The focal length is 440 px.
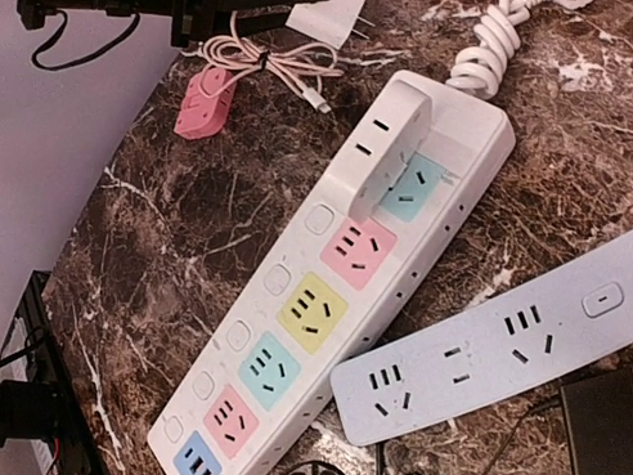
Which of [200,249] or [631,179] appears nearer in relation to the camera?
[631,179]

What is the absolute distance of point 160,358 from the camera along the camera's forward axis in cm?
33.2

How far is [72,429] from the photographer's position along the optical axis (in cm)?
36.4

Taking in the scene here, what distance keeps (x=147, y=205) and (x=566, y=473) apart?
393 millimetres

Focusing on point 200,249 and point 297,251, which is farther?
point 200,249

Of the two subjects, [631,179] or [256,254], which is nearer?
[631,179]

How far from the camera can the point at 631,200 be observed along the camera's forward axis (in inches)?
7.21

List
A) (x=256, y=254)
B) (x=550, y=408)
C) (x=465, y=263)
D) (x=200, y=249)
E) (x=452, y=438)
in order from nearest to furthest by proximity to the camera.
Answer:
(x=550, y=408) < (x=452, y=438) < (x=465, y=263) < (x=256, y=254) < (x=200, y=249)

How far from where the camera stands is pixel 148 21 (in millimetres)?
456

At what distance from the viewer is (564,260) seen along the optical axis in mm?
196

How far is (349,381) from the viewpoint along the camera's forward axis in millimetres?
210

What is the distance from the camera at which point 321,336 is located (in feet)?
0.736

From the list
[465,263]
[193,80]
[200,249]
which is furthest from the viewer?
[193,80]

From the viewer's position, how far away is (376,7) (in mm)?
314

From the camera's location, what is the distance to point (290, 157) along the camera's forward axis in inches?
12.37

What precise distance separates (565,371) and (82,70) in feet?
1.738

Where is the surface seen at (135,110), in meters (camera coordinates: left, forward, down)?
(0.225, 0.507, -0.162)

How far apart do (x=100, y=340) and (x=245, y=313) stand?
22.0 cm

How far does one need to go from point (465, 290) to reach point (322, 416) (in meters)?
0.109

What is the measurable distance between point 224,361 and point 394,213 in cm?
13.2

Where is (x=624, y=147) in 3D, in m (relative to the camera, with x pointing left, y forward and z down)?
(-0.162, 0.191, -0.050)

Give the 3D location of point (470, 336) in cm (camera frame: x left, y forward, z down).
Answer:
(-6.9, 18.5, 4.3)

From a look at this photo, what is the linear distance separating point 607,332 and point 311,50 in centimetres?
29.1
